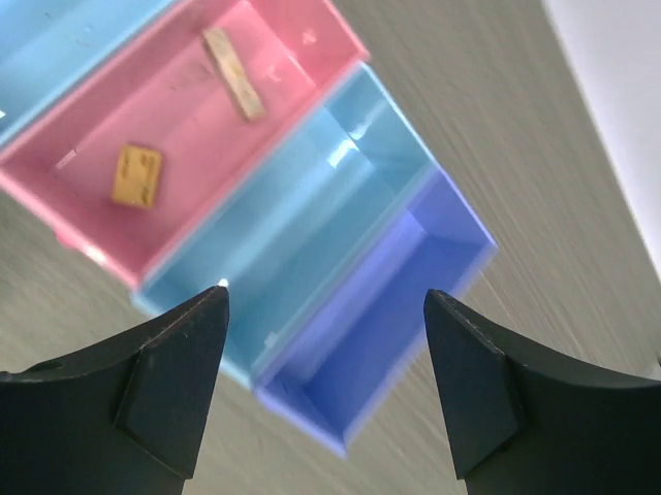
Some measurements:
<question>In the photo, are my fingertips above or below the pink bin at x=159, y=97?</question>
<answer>The fingertips appear below the pink bin at x=159, y=97 in the photo.</answer>
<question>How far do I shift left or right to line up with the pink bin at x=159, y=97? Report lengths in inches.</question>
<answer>My estimate is 3.9 in left.</answer>
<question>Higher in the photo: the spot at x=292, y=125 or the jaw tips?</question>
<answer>In the photo, the spot at x=292, y=125 appears higher than the jaw tips.</answer>
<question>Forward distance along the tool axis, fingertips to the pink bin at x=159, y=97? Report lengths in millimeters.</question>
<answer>About 138 mm, forward only.</answer>
